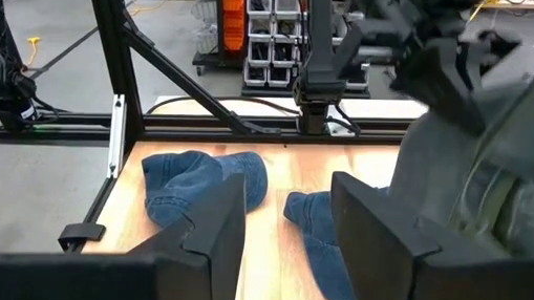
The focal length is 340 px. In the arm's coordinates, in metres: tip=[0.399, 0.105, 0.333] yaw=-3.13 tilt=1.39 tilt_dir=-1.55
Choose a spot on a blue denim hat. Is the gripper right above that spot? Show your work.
Blue denim hat: pixel (183, 174)
Spot straight below the gripper: below the image
Gap right in the image: about -0.126 m
Gap up in the image: about 0.332 m
Image right, in the arm's axes = (cos(yaw), sin(yaw)) = (cos(-3.13), sin(-3.13)) = (-1.000, -0.012)
Image up, in the arm's axes = (-sin(yaw), cos(yaw)) = (0.012, -1.000)
Move = gap right * image right + gap up * image up = -0.126 * (-1.000, -0.012) + 0.332 * (0.012, -1.000) = (0.130, -0.330) m
Goal = tip + move = (0.399, 0.105) + (0.130, -0.330) = (0.529, -0.225) m
Distance to move = sqrt(0.130^2 + (-0.330)^2) = 0.355 m
Lined up (within 0.02 m)? 0.355 >= 0.02, so no
